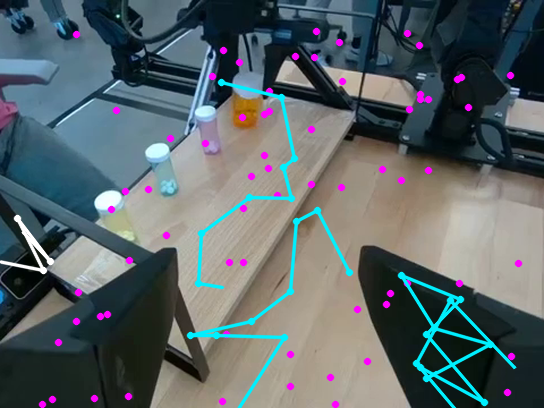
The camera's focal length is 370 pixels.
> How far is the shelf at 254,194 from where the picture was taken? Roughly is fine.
Estimated at 436 mm.
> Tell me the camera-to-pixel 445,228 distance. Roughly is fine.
448 mm from the camera.
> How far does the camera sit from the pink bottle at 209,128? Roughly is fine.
I'd say 460 mm.
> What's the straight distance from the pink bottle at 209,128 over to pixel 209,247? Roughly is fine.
The distance is about 163 mm.
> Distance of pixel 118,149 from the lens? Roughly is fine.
2022 mm from the camera.
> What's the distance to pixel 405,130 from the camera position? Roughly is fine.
Roughly 541 mm from the viewpoint.
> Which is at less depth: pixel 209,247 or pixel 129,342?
The nearer one is pixel 129,342.
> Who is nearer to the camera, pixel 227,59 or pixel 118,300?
Pixel 118,300, it seems.
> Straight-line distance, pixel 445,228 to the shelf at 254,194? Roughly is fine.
~232 mm
